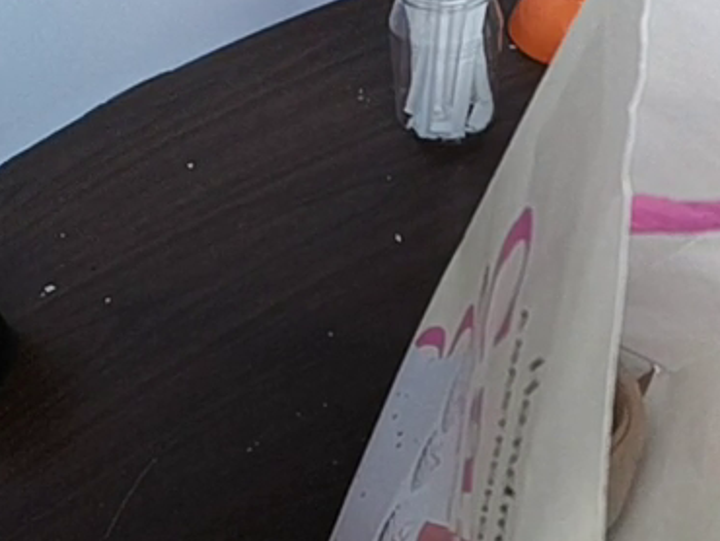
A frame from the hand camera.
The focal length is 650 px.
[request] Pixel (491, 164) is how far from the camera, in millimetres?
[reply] ~449 mm
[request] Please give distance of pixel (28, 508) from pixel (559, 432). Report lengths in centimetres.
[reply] ~38.0 cm
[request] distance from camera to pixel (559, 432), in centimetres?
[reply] ~6.8 cm
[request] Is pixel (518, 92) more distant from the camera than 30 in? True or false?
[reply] false
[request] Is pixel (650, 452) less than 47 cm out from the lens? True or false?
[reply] true
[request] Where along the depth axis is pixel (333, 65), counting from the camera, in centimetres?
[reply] ~54.0 cm
